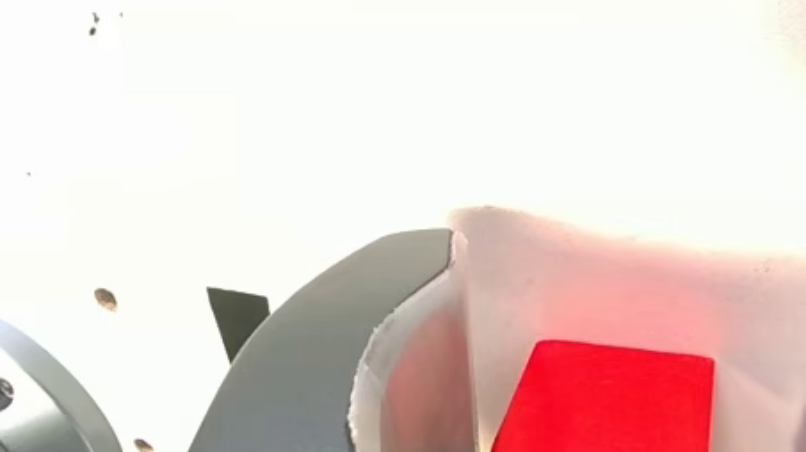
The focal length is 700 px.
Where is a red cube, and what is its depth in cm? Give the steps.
Pixel: (604, 433)
Endpoints: (502, 424), (708, 435)
Size in pixels = sqrt((708 - 502)^2 + (435 - 424)^2) = 206 px
Physical size ≈ 3.8 cm
Depth = focal length * physical size / size in pixels = 700 * 3.8 / 206 = 12.9 cm
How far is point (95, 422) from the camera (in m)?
0.245
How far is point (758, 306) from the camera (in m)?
0.140
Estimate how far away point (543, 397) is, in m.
0.141
